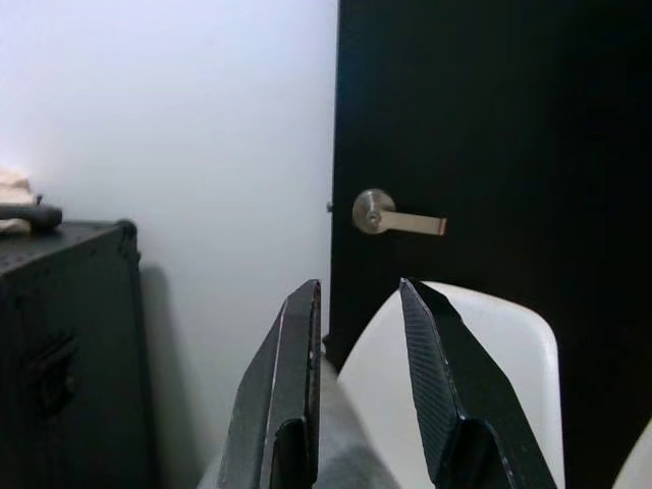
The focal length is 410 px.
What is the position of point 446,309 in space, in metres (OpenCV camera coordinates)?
(0.027, 0.015, 0.092)

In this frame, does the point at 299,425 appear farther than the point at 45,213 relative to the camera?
No

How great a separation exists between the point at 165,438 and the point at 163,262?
43.3 centimetres

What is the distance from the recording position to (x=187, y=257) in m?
0.868

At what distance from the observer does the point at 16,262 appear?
0.521 m

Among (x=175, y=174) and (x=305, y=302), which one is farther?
(x=175, y=174)

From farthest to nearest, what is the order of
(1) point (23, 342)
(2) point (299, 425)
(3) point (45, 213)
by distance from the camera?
(3) point (45, 213)
(1) point (23, 342)
(2) point (299, 425)

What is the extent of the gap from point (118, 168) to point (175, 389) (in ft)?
1.651

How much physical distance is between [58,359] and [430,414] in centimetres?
65.0

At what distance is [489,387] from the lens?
72 millimetres

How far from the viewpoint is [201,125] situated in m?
0.797

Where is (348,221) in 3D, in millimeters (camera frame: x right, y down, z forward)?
(37, -31, 705)

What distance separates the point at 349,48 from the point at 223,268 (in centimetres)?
49.3

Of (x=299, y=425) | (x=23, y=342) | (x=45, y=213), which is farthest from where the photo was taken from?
(x=45, y=213)

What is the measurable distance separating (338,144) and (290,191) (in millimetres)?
173

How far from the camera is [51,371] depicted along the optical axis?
562 mm

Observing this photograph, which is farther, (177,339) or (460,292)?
(177,339)

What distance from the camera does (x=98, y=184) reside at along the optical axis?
84.0 centimetres

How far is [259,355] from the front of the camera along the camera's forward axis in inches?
3.23

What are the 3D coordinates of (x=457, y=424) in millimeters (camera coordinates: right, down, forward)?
(22, 30, 68)

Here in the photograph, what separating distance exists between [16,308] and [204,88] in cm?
48.3

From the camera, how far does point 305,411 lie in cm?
6.9

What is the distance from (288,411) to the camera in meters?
0.068
